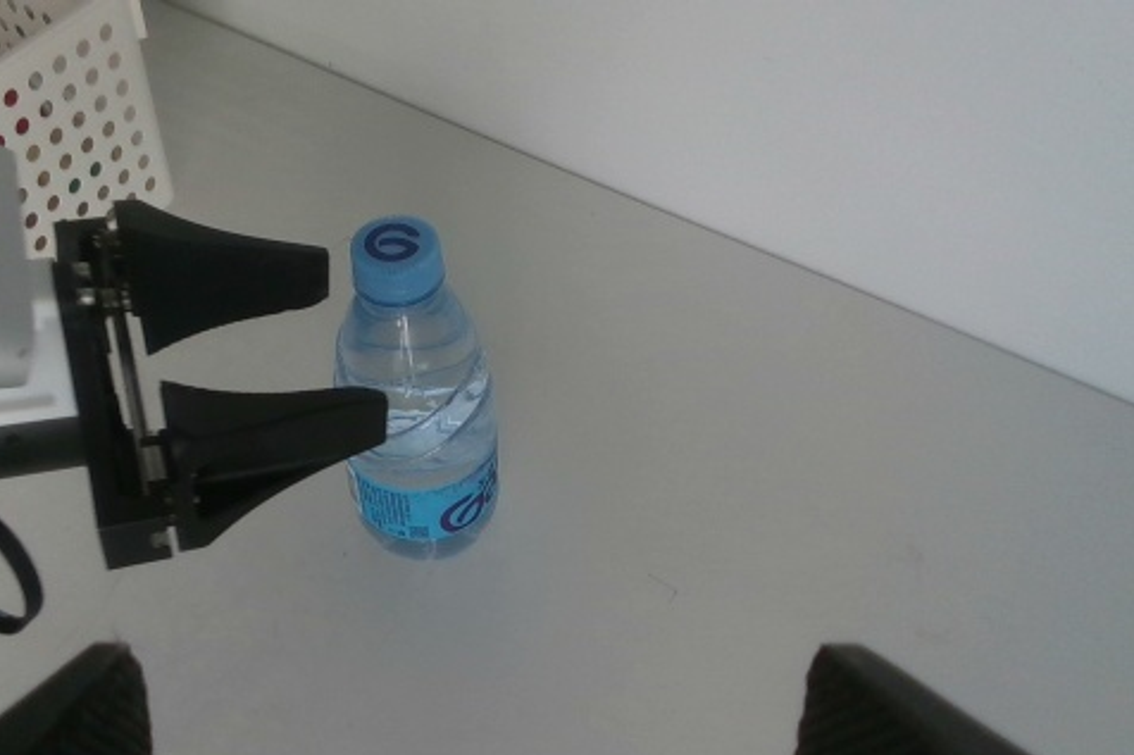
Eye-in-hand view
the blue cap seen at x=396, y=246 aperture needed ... 3 cm
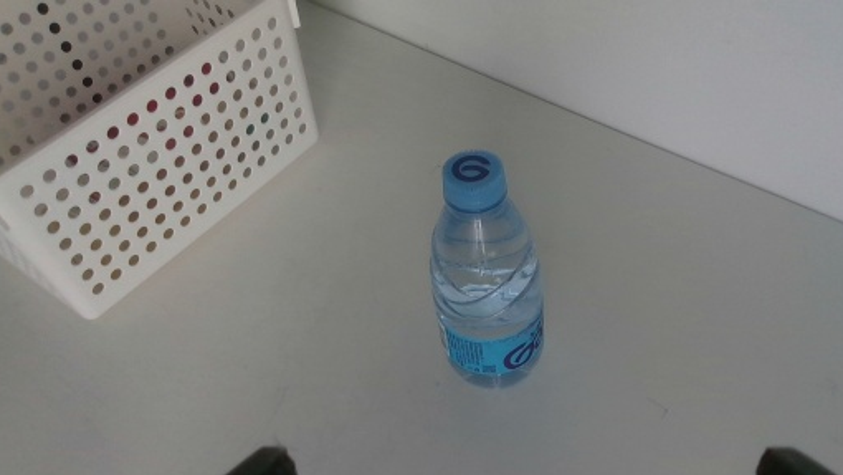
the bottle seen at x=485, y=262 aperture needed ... 6 cm
